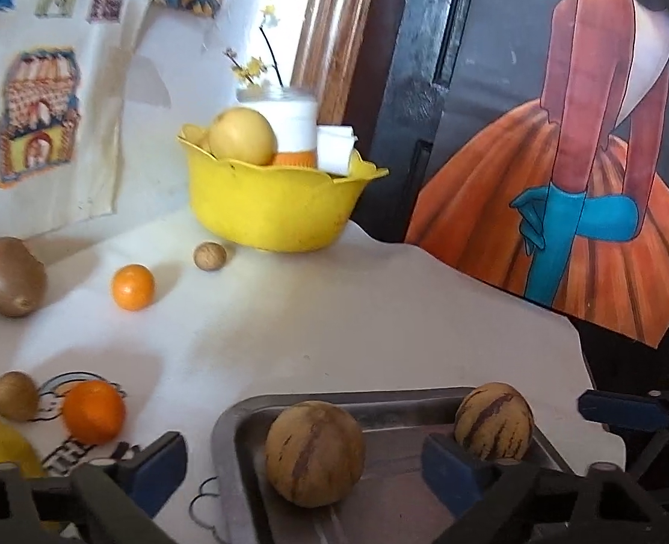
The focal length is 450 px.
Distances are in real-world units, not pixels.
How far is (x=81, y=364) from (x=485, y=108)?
69.3 cm

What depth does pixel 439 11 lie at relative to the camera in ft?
2.114

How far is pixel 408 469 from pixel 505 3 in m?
0.729

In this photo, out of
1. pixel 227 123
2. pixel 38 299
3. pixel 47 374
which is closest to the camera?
pixel 47 374

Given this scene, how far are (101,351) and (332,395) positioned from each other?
5.90 inches

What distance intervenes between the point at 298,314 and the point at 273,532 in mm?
202

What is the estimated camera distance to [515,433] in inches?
8.85

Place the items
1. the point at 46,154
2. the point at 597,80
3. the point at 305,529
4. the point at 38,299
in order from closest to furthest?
1. the point at 305,529
2. the point at 38,299
3. the point at 46,154
4. the point at 597,80

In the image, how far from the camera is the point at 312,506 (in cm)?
18.2

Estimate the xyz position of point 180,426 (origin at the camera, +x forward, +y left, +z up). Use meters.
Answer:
(0.217, 0.082, -0.081)

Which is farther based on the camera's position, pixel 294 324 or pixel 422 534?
pixel 294 324

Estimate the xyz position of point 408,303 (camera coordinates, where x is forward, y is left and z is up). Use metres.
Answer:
(0.424, -0.071, -0.029)

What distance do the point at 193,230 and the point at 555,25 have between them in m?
0.665

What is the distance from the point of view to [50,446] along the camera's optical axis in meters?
0.176

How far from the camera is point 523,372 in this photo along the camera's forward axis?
14.14 inches

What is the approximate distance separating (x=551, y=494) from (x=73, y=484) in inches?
4.20

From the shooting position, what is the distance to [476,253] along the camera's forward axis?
30.83 inches

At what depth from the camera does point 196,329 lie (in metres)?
0.303

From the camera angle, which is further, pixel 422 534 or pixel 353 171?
pixel 353 171

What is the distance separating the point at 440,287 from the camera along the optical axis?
48.1 centimetres

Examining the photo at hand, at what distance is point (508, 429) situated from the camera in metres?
0.225

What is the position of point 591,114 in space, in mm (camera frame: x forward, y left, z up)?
(646, -442, 285)

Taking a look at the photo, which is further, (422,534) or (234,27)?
(234,27)
